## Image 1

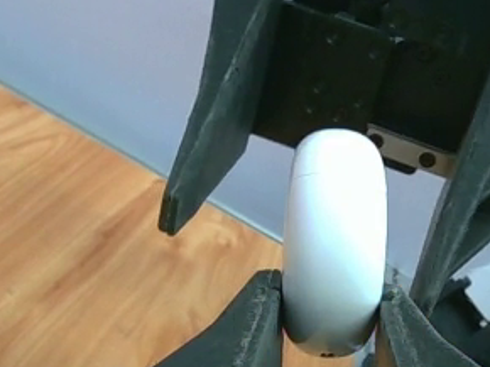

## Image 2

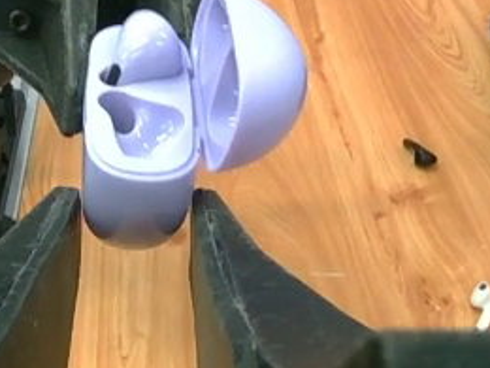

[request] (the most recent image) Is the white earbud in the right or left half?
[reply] left
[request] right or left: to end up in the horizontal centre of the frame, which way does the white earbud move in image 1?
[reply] left
